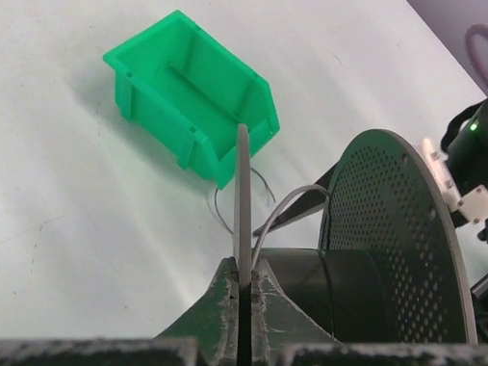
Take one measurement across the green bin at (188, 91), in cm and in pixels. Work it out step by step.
Real size ~ 12.9 cm
Edge pixels: (154, 135), (227, 51)
Size in pixels = sqrt((227 - 154)**2 + (135 - 51)**2) = 111 px
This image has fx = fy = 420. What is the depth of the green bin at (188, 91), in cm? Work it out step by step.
Depth = focal length * real size / size in pixels = 420 * 12.9 / 111 = 48.8 cm
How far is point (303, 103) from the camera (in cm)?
59.0
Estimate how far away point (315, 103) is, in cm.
59.7
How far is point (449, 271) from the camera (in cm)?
12.6
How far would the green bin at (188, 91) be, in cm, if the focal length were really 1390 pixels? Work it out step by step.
Depth = focal length * real size / size in pixels = 1390 * 12.9 / 111 = 161.5 cm
